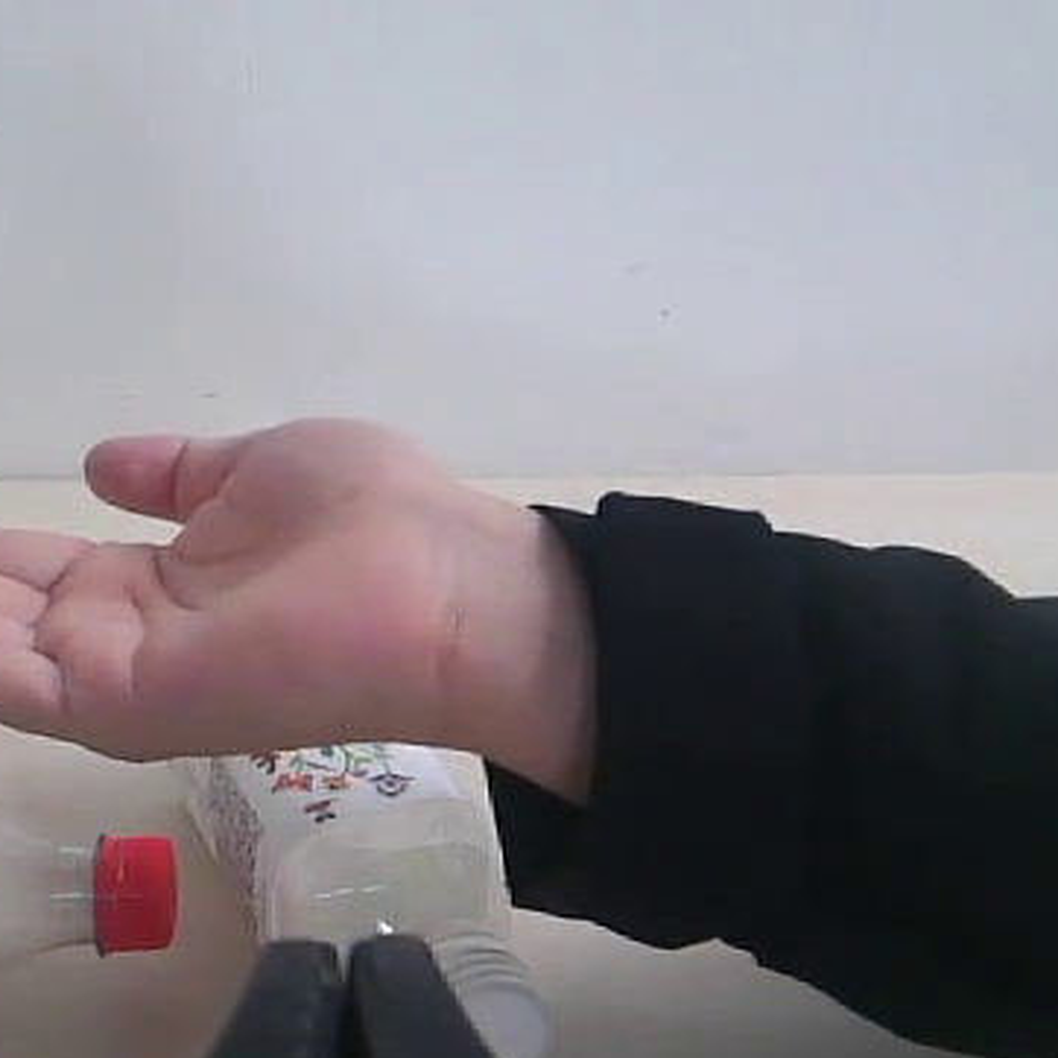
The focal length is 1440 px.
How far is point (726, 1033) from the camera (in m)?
0.38
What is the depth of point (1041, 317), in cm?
63.2
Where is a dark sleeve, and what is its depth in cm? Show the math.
Pixel: (968, 805)
Endpoints: (864, 1012), (957, 563)
Span in the image = √((957 − 864)² + (1012 − 563)²) = 459 px
Physical span ≈ 8.5 cm
Depth = focal length × physical span ÷ span in the image = 1440 × 8.5 ÷ 459 = 26.7 cm
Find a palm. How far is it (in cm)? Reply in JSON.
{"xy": [282, 626], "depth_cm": 25.2}
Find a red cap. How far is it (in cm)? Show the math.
Pixel: (132, 884)
Endpoints: (135, 837), (135, 951)
Span in the image = 951 − 837 = 114 px
Physical span ≈ 2.8 cm
Depth = focal length × physical span ÷ span in the image = 1440 × 2.8 ÷ 114 = 35.4 cm
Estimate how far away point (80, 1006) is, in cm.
39.8
